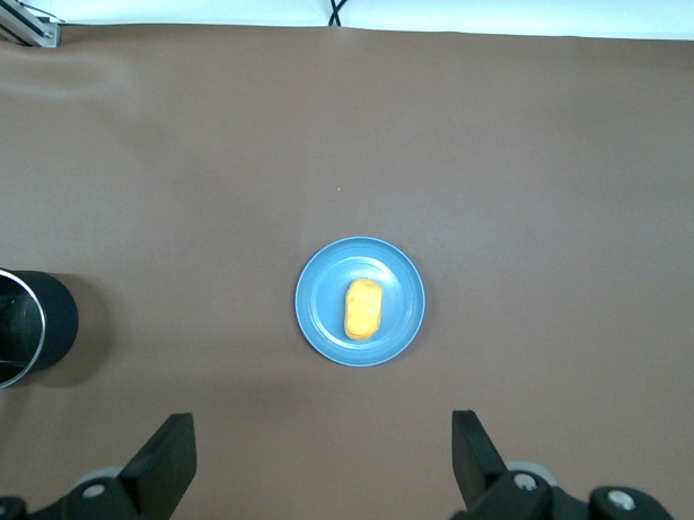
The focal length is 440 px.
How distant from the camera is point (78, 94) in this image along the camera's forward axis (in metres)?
0.701

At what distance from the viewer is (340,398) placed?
68.1 cm

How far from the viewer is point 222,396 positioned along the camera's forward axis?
2.242 ft

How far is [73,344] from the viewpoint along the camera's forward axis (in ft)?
2.255

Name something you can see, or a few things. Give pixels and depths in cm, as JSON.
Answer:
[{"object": "pot", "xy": [23, 327], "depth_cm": 68.5}, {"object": "potato", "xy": [361, 309], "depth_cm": 63.5}]

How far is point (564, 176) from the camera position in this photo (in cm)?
68.7

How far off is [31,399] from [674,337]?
1.019 metres

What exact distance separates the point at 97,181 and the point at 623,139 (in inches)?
33.20

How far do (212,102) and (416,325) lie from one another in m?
0.477

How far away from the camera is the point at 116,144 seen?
2.289 feet

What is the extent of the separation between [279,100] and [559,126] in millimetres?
449

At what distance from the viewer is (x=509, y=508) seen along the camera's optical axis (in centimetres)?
9.4

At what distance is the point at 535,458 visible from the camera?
67.4cm

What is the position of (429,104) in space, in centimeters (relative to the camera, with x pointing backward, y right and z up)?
(-69.4, 13.1, 24.9)

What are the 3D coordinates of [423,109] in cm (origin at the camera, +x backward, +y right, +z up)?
(-69.4, 12.2, 23.9)
